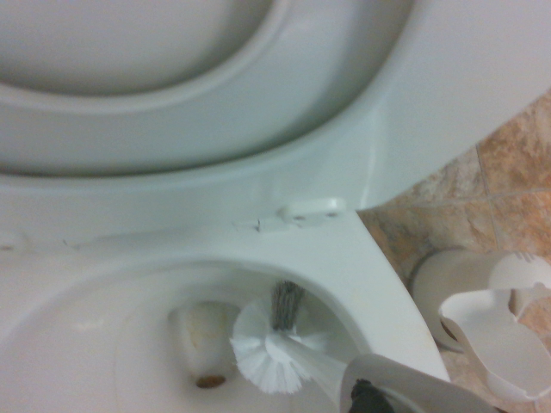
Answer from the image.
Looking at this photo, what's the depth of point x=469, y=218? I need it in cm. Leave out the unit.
68.5
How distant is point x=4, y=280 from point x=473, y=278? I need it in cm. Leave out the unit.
46.8
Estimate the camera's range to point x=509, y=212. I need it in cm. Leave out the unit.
69.6
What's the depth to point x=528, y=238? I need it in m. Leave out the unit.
0.689
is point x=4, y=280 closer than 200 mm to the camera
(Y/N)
N
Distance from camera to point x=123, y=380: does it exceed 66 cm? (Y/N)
N
